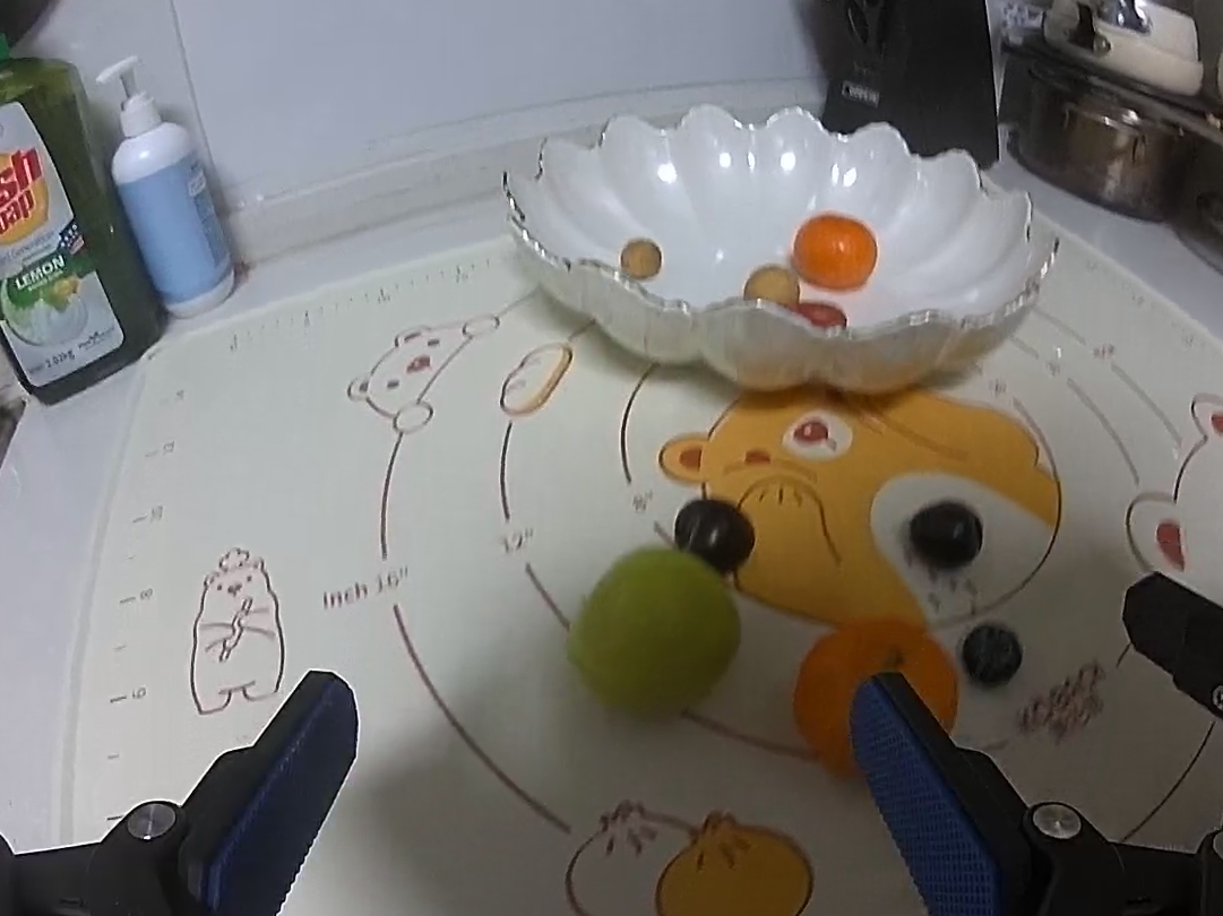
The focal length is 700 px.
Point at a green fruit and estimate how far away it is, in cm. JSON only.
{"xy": [655, 647], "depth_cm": 17.6}
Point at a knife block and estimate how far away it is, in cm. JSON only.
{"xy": [916, 34], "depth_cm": 41.3}
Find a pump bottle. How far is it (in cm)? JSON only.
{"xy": [166, 197], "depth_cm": 34.8}
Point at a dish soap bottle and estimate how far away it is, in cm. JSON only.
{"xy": [29, 232], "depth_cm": 28.2}
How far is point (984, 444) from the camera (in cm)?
27.7
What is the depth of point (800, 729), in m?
0.18
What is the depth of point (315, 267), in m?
0.44
